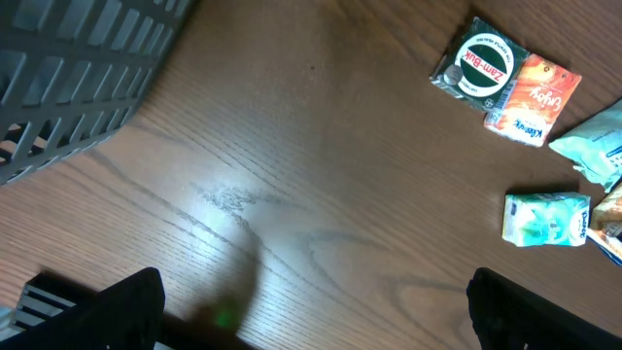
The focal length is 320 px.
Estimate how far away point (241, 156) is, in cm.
32.2
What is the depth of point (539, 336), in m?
0.063
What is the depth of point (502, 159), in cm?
33.3
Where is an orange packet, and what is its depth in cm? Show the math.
Pixel: (540, 90)
Opposite edges: (508, 86), (557, 116)
Size in the image = √((557 - 508)² + (116 - 86)²) = 57 px
Real size ≈ 5.3 cm
Depth = focal length × real size / size in the image = 320 × 5.3 / 57 = 29.8 cm
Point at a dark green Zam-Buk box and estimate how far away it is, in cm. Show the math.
Pixel: (478, 68)
Opposite edges: (449, 47), (512, 85)
Size in the image = √((512 - 449)² + (85 - 47)²) = 74 px
Real size ≈ 6.9 cm
Depth = focal length × real size / size in the image = 320 × 6.9 / 74 = 29.8 cm
